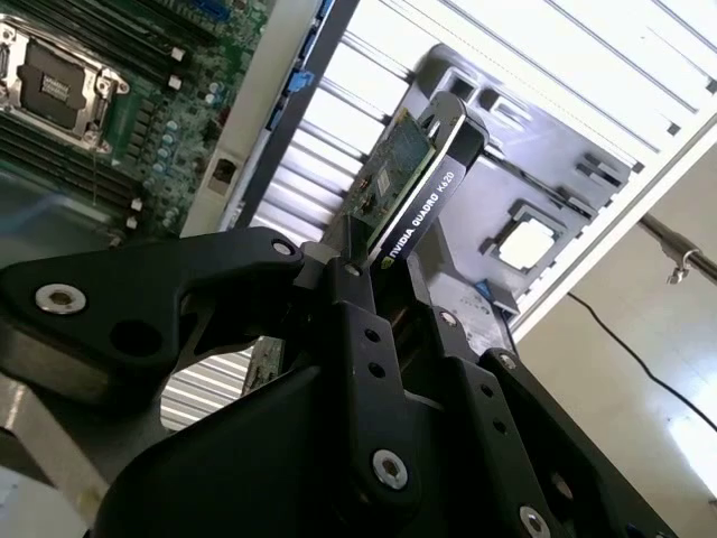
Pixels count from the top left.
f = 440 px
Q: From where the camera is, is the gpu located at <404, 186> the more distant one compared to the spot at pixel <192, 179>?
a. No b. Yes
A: a. No
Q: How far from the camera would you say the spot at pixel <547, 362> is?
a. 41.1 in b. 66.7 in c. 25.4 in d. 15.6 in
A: b. 66.7 in
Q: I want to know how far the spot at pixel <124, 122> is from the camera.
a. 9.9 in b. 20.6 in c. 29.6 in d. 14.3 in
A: d. 14.3 in
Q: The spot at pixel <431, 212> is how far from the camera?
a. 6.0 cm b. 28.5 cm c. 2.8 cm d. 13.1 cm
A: d. 13.1 cm
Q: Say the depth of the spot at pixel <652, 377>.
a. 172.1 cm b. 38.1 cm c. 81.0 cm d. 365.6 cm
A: a. 172.1 cm
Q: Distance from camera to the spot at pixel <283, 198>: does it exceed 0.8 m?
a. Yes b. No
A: b. No
